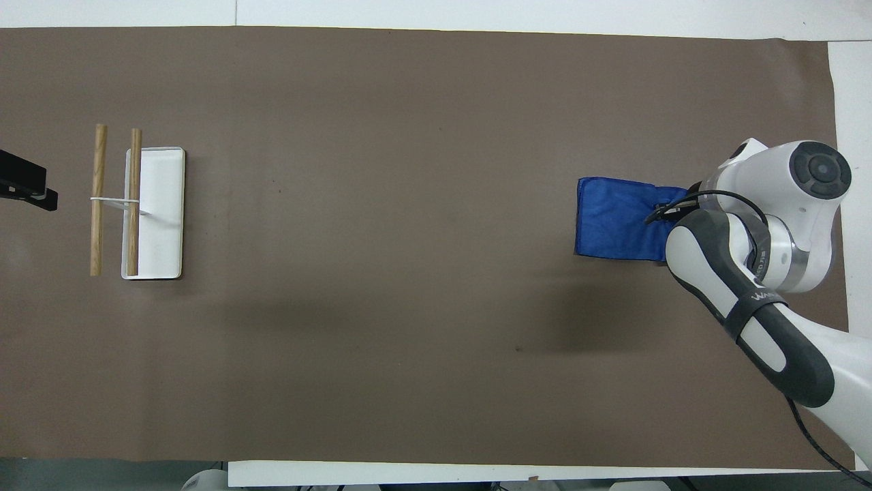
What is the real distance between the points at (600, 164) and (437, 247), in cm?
34.4
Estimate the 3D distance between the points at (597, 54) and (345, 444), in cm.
85.5
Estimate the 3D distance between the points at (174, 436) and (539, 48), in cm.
96.6
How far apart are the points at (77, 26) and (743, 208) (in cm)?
118.3
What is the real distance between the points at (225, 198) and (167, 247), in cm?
13.5
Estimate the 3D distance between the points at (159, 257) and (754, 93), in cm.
115.1
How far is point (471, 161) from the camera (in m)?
0.870
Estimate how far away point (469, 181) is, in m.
0.860
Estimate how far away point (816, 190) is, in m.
0.504
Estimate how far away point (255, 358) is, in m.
0.834
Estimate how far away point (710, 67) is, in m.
0.881
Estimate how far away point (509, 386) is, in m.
0.835
